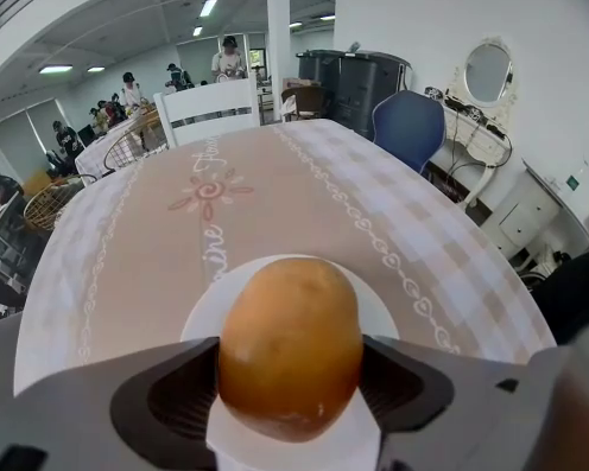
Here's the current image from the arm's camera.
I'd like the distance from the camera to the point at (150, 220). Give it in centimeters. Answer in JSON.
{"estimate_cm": 19.2}
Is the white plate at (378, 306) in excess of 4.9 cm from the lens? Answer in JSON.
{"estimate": true}
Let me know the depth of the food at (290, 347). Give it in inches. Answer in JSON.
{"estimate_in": 2.2}
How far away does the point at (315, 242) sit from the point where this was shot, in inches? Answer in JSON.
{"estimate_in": 6.8}
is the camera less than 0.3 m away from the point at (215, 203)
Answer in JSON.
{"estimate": true}
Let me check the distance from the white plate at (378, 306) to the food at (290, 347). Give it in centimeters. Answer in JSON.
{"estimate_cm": 9.1}
